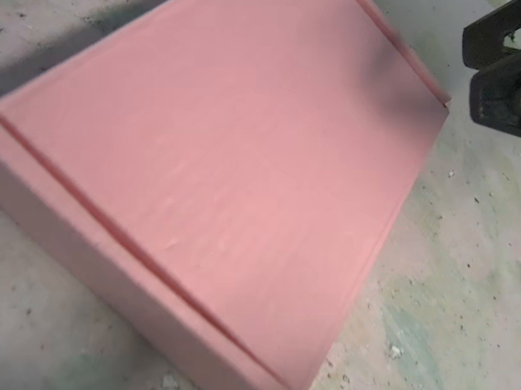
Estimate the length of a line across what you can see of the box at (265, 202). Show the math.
Actual span ≈ 10.3 cm
Opposite edges: (121, 27), (351, 307)
Span in pixels = √((351 − 121)² + (307 − 27)²) = 362 px
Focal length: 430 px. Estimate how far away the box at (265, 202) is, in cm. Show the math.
Depth = focal length × actual span / span in pixels = 430 × 10.3 / 362 = 12.2 cm
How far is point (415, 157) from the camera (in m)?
0.175
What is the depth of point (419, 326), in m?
0.207
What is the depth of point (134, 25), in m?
0.127
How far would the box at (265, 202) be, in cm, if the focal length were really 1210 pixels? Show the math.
Depth = focal length × actual span / span in pixels = 1210 × 10.3 / 362 = 34.4 cm
